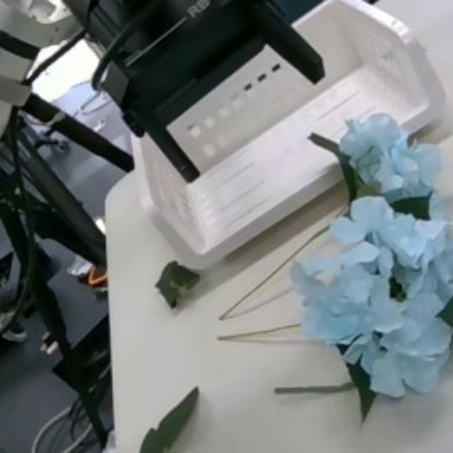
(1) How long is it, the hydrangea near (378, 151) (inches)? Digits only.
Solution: 4.0
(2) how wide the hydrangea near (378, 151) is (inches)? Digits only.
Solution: 2.4
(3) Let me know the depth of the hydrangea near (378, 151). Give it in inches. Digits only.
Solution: 26.1
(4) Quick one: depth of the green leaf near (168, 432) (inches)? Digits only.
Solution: 26.4
